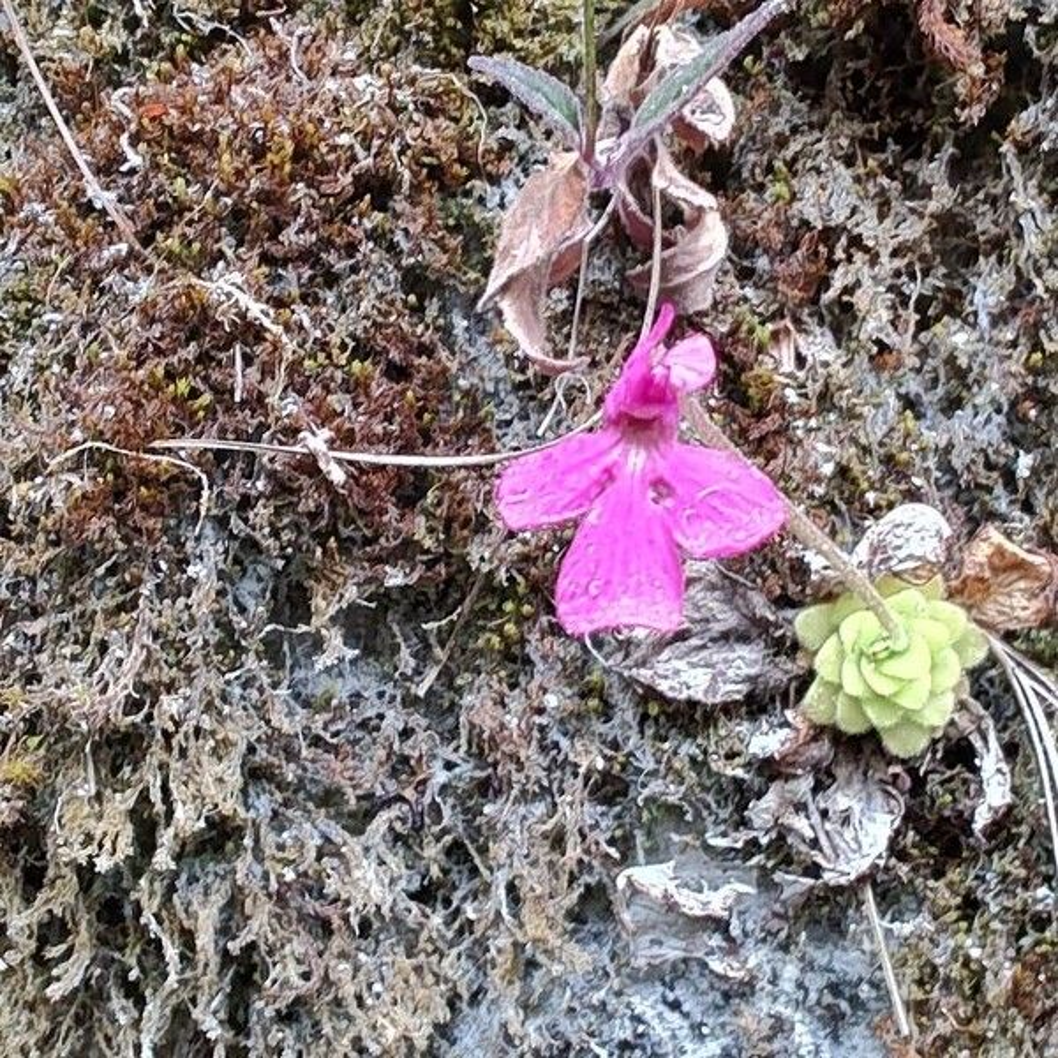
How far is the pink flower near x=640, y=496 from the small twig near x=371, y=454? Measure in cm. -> 4.6 centimeters
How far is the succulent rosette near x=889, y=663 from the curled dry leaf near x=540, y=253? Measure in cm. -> 7.1 centimeters
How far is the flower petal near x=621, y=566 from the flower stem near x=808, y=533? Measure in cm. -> 2.9 centimeters
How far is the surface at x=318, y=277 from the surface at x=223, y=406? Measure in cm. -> 2.3 centimeters
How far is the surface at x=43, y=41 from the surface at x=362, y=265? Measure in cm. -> 6.2 centimeters
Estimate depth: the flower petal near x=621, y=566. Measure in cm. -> 23.7 centimeters
